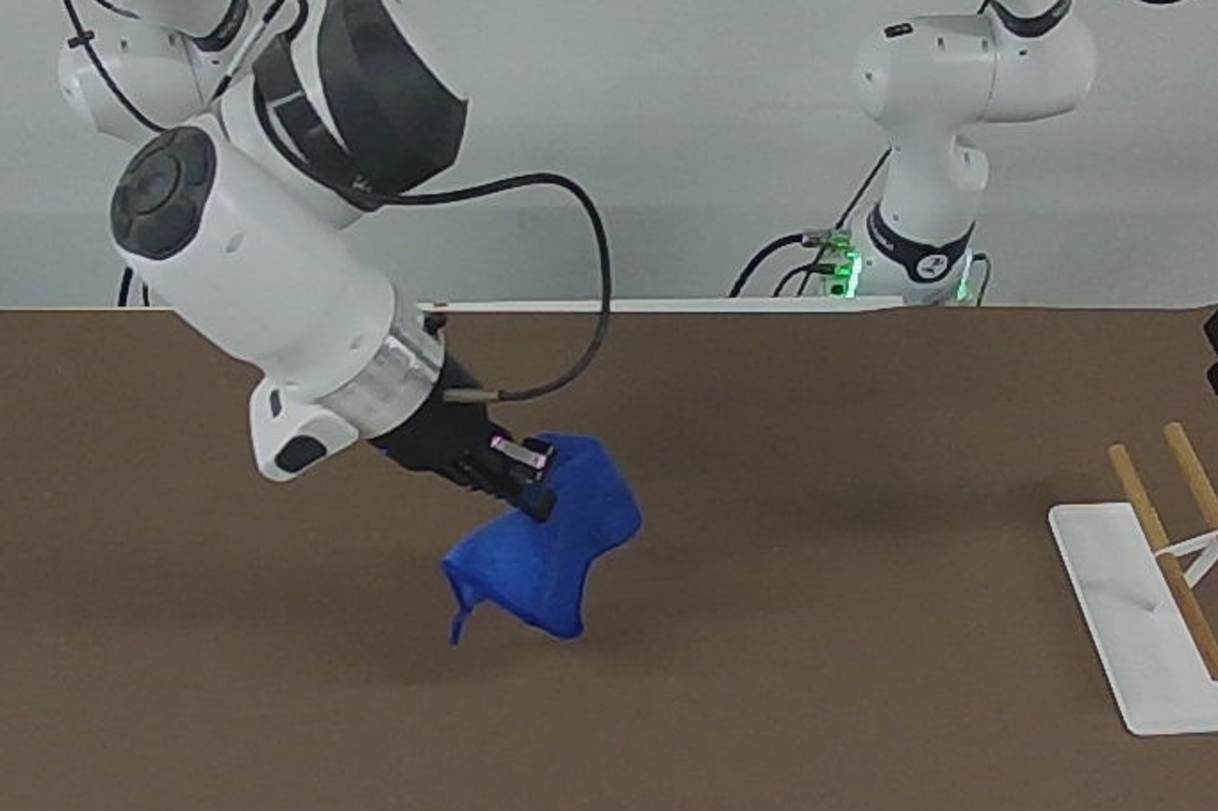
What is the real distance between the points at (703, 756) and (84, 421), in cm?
72.2
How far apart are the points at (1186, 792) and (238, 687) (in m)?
0.818
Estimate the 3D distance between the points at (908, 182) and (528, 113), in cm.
73.4
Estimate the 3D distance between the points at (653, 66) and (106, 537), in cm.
111.0
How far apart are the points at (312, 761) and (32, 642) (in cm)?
29.2
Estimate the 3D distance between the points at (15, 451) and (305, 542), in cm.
32.8
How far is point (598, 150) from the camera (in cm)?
181.0
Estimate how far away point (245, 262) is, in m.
0.520
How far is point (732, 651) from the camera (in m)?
0.995
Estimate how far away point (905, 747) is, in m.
0.944
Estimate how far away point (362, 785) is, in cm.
91.5
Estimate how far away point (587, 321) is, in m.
1.243
